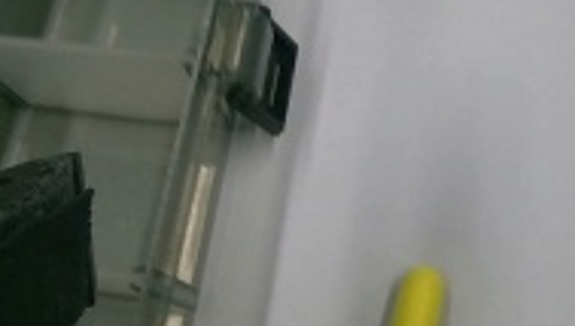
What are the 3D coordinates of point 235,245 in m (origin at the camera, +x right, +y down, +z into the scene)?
(-0.013, 0.022, 0.180)

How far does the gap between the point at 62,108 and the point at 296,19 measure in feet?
0.237

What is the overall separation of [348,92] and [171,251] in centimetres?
7.2

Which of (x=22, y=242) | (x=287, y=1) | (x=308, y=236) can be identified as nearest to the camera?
(x=22, y=242)

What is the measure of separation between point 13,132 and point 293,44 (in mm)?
83

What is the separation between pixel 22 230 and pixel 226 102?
9.0cm

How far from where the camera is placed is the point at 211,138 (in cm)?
15.6

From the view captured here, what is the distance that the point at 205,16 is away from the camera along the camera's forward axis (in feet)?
0.508

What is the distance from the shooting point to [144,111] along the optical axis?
184 mm

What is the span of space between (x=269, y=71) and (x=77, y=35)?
0.068 metres

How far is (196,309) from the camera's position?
176 mm

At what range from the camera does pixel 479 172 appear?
17.7 centimetres

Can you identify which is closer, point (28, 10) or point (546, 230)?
point (546, 230)

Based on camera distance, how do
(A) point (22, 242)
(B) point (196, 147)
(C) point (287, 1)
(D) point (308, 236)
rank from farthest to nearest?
(C) point (287, 1) > (D) point (308, 236) > (B) point (196, 147) > (A) point (22, 242)

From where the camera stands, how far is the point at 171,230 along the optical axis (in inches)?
5.65

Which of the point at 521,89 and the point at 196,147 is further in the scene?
the point at 521,89

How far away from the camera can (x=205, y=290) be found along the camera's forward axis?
0.177 m

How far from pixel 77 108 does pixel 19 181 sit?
0.115 meters

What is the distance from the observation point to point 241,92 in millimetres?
160

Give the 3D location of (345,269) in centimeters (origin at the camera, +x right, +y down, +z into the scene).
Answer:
(1.6, 2.8, 17.4)

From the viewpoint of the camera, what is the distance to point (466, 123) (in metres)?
0.181

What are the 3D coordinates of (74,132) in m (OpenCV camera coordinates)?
(-0.060, -0.009, 0.194)
